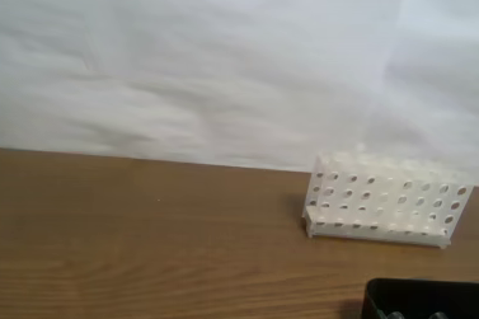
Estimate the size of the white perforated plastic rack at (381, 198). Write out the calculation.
Physical size ~ 19.1 cm
Opposite edges: (308, 192), (464, 206)
Size in pixels = sqrt((464 - 308)**2 + (206 - 192)**2) = 157 px
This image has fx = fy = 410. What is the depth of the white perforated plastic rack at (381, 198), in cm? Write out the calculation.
Distance = focal length * physical size / size in pixels = 410 * 19.1 / 157 = 49.9 cm
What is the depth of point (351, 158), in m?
0.479
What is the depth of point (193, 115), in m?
0.596
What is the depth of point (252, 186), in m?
0.587
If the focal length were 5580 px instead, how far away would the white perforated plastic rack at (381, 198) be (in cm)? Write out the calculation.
Distance = focal length * physical size / size in pixels = 5580 * 19.1 / 157 = 678.8 cm
